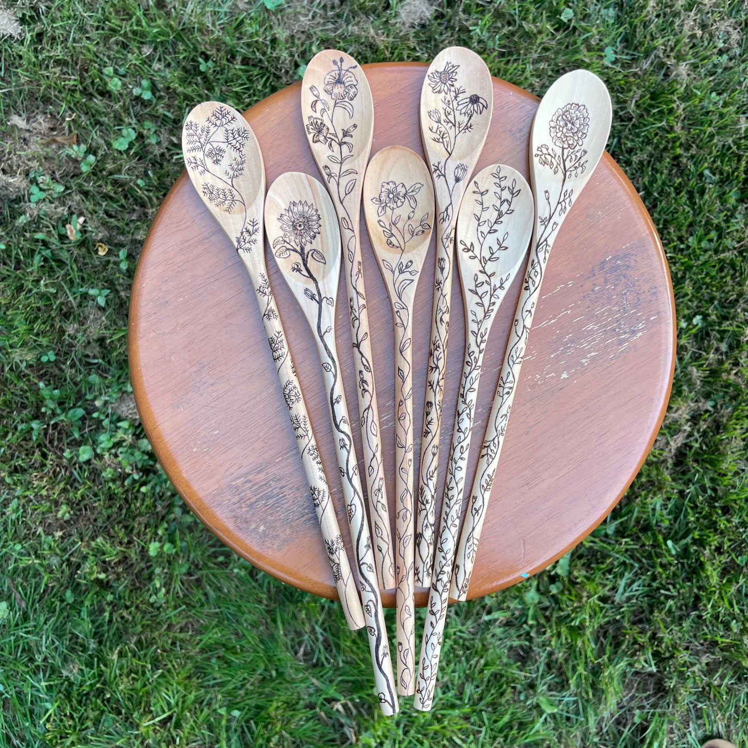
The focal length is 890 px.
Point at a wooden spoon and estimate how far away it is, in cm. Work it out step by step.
Location: (401, 280)
Edges: (397, 145), (408, 691)
Size in pixels = √((408 - 397)² + (691 - 145)²) = 546 px
True size ≈ 32.8 cm
Depth = focal length × true size / size in pixels = 890 × 32.8 / 546 = 53.5 cm
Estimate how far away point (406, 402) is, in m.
0.521
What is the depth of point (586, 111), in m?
0.540
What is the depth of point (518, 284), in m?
0.542
